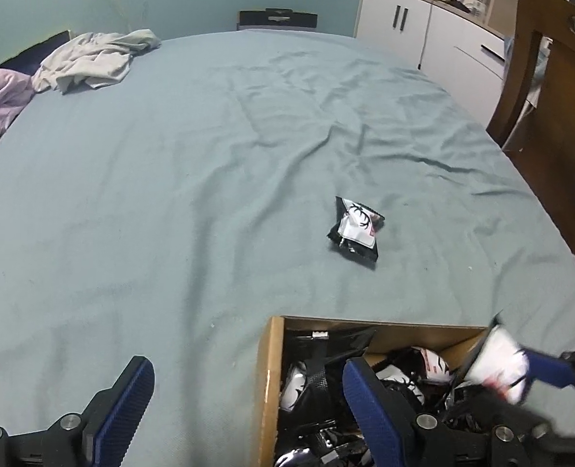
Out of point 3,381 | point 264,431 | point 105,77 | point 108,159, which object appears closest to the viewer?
point 264,431

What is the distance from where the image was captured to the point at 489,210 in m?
0.37

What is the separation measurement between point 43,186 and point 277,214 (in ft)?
1.04

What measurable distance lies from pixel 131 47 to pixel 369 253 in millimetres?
736

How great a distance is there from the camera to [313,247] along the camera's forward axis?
11.36 inches

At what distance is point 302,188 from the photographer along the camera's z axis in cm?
33.4

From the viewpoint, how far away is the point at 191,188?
1.025ft

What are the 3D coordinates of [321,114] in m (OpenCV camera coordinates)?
(0.057, -0.188, 0.440)

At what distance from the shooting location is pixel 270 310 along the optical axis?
0.24 meters

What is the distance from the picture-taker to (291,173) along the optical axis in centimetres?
34.6

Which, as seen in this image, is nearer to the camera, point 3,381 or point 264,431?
point 264,431

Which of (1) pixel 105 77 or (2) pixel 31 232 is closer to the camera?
(2) pixel 31 232

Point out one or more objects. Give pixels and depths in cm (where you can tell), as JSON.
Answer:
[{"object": "wooden chair", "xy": [566, 110]}, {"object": "open cardboard box", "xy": [267, 409], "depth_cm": 13.0}]

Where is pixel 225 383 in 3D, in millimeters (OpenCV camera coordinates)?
(-45, 112, 200)

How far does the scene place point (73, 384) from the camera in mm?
172

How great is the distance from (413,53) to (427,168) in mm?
1267

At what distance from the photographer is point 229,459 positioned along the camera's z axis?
16.4 centimetres

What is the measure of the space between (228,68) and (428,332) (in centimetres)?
57.9
